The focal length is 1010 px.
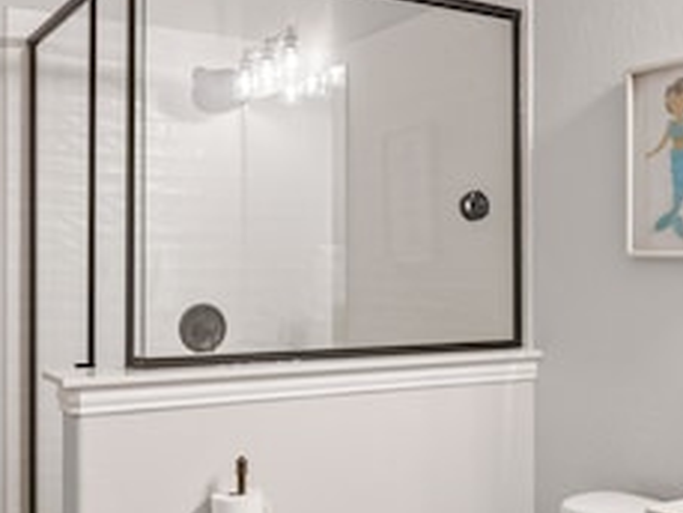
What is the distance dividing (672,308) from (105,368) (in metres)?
1.27

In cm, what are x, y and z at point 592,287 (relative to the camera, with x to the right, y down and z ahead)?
(62, 8, 248)

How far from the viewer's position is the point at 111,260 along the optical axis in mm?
2305

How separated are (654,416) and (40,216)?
1863mm

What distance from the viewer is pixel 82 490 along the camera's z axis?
2073 mm

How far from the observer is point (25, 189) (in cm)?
316

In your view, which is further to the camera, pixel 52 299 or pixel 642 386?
pixel 52 299

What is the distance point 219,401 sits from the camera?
2.22m

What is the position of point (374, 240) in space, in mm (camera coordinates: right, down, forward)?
(88, -37, 2596)

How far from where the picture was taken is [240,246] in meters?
2.36

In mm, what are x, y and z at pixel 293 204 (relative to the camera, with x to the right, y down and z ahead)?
(-110, -120, 2488)

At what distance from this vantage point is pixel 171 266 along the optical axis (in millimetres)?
2238

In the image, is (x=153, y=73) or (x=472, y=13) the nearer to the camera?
(x=153, y=73)

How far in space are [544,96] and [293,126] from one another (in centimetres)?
66

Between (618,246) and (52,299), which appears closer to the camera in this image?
(618,246)

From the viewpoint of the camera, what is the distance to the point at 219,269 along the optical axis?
2.31 metres

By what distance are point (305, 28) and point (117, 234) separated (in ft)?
2.21

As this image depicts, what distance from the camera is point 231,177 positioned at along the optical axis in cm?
239

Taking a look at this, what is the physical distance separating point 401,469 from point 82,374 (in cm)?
80

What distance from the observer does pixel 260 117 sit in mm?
2481

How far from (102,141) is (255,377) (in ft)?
2.07
